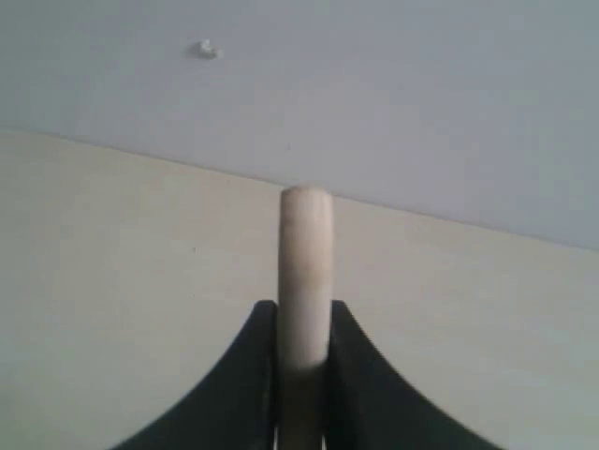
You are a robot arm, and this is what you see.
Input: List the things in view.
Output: pale rod, dark gripper fingers, two-toned background surface
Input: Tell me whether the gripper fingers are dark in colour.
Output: Yes, they are dark.
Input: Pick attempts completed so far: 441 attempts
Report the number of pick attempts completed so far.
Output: 441 attempts
Input: Report the point-to-point distance between the point at pixel column 305, row 253 and the surface at column 35, row 433.
Output: Close to 24.7 centimeters.
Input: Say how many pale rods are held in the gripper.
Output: There is one pale rod in the gripper.
Input: Based on this photo, what's the distance between the surface at column 352, row 420 and the surface at column 577, row 280?
Output: Approximately 40.7 centimeters.
